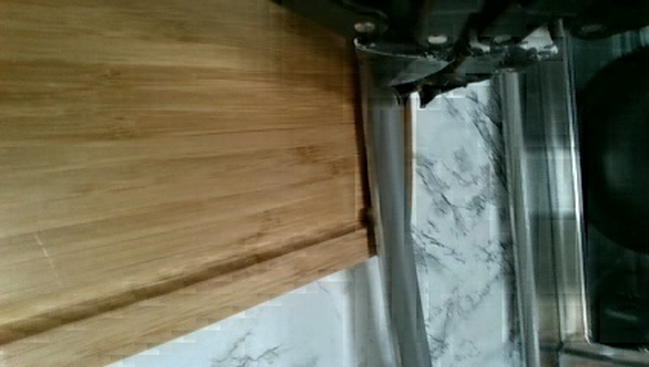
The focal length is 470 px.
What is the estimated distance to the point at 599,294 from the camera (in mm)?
422

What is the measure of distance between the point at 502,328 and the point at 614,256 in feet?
0.591

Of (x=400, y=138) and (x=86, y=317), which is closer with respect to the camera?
(x=86, y=317)

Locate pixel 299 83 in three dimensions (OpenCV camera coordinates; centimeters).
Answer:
(-1.3, -3.9, 19.1)

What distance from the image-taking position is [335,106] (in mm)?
206

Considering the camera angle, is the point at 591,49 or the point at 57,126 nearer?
the point at 57,126

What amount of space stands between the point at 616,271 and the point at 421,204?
295mm

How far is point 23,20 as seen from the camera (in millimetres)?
123

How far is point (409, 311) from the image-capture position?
0.689 feet

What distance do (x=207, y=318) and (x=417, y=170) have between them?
165 millimetres

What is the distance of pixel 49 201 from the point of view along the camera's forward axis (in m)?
0.127

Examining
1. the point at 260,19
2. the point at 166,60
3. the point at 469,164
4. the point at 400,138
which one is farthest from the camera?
the point at 469,164

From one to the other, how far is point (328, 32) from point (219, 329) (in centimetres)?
13.0

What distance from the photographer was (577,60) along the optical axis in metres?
0.352

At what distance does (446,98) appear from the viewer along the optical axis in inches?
12.24

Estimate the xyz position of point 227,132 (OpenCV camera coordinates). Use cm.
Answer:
(-3.7, -1.6, 16.6)

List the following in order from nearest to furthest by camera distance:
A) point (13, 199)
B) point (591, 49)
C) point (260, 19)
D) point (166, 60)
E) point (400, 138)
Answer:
point (13, 199), point (166, 60), point (260, 19), point (400, 138), point (591, 49)

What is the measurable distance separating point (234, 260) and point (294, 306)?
0.055m

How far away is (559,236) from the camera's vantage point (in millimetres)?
345

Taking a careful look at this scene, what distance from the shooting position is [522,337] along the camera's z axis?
1.181 feet

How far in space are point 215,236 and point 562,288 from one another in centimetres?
28.5

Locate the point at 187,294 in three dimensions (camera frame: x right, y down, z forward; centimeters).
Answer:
(-4.7, 3.7, 15.3)

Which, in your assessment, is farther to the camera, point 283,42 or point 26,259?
point 283,42
